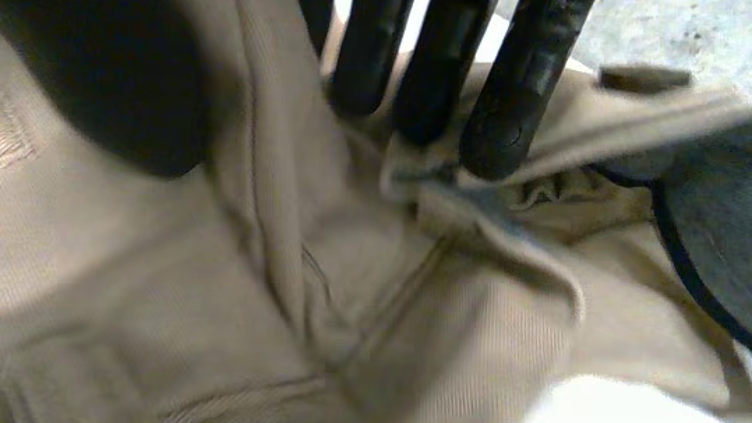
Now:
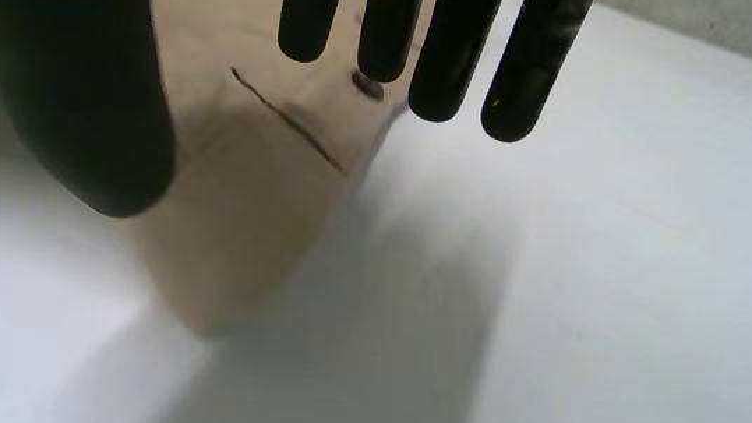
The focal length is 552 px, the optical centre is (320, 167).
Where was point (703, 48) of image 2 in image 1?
out of view
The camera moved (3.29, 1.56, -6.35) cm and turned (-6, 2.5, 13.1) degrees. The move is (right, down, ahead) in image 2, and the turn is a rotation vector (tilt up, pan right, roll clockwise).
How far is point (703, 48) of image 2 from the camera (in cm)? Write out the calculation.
In image 1: out of view, so can't triangulate
Depth ≈ 56.5 cm
